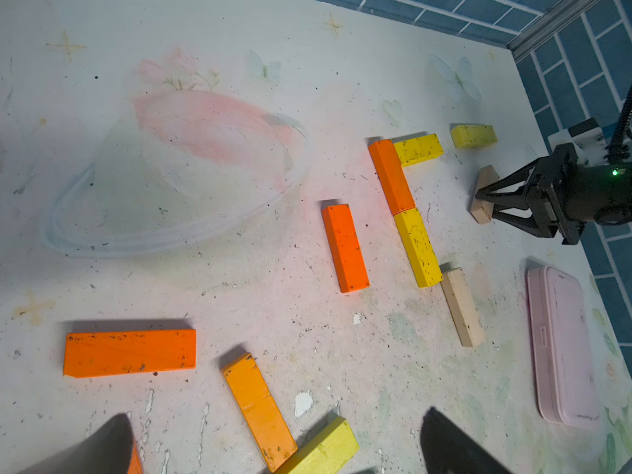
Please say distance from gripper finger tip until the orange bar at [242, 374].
16.2 cm.
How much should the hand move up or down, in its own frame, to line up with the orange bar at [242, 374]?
11.3 cm down.
